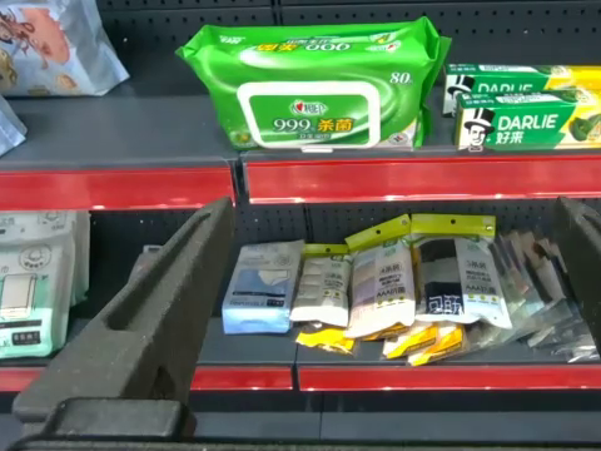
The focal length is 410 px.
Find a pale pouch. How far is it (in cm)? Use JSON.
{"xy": [16, 276], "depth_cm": 72.3}
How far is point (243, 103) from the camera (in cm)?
33.2
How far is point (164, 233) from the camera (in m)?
0.857
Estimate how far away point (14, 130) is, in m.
0.421
